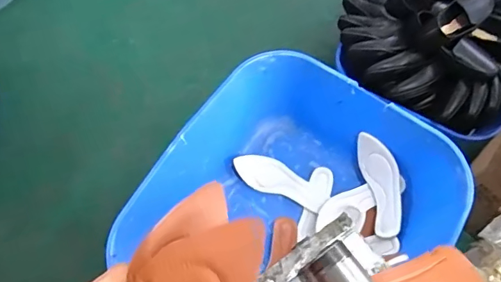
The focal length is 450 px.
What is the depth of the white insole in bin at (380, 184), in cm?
94.9
